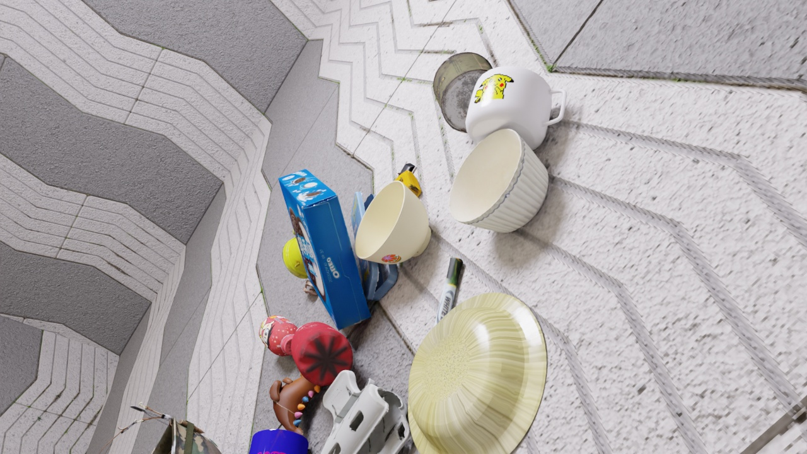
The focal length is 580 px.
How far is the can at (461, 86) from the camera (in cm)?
79.9
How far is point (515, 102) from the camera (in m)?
0.635
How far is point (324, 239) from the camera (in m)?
0.879
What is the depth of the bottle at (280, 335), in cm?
102.7
